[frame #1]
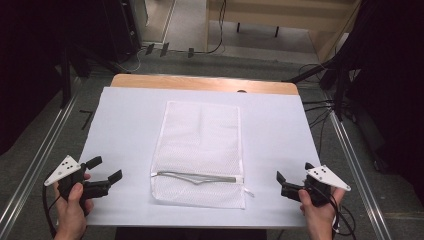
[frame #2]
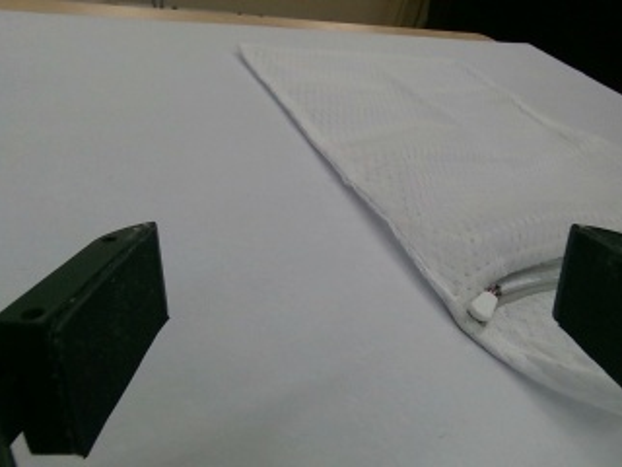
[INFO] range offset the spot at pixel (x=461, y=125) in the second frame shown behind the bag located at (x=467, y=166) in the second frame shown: 2.1 inches
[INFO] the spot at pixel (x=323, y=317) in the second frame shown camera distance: 7.6 inches
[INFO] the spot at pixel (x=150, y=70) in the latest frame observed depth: 12.8 inches
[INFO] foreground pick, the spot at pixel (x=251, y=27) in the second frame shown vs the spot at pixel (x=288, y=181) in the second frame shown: the spot at pixel (x=288, y=181) in the second frame shown
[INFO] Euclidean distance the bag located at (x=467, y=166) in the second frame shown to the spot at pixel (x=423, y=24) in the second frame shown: 63.4 inches
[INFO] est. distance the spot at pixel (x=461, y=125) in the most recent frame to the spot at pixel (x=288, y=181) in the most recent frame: 7.7 inches
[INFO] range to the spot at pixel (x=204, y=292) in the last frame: 7.5 inches
